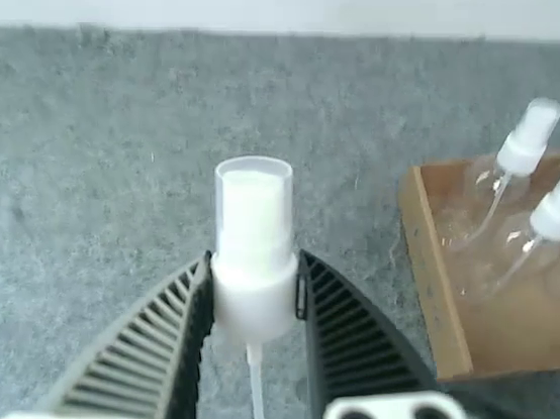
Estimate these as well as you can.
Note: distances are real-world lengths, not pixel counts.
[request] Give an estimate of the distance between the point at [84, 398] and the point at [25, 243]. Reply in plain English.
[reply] The 3D distance between the point at [84, 398] and the point at [25, 243] comes to 31.1 centimetres.
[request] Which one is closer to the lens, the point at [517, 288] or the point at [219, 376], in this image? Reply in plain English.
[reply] Weighing the point at [517, 288] against the point at [219, 376] for camera distance, the nearer is the point at [219, 376].
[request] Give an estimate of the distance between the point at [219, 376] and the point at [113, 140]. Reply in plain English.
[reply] The point at [113, 140] lies at a distance from the point at [219, 376] of about 23.2 centimetres.
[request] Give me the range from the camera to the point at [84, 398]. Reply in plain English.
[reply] From where the picture was taken, the point at [84, 398] is about 8.1 centimetres away.
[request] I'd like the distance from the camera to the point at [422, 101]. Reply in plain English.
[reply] Looking through the camera, the point at [422, 101] is about 46.1 centimetres away.
